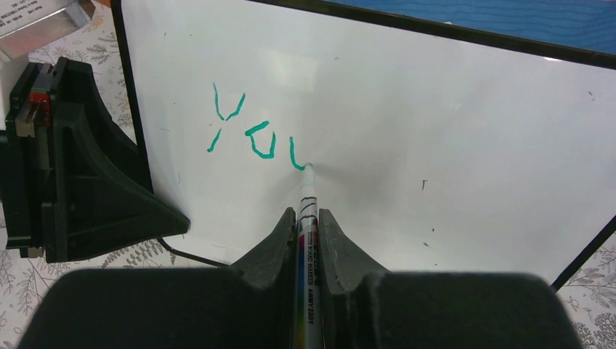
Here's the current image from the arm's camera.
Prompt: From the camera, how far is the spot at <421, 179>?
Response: 0.183 meters.

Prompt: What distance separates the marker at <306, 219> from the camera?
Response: 0.131 meters.

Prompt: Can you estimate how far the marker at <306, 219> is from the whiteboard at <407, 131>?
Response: 0.079 meters.

